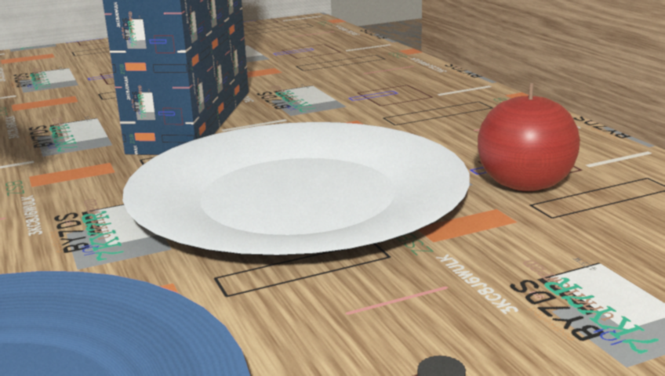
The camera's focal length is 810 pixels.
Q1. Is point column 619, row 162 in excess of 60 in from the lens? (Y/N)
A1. N

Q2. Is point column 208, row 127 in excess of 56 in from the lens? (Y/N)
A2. N

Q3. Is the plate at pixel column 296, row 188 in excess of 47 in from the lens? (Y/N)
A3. N

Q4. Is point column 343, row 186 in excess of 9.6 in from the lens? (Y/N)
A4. Y

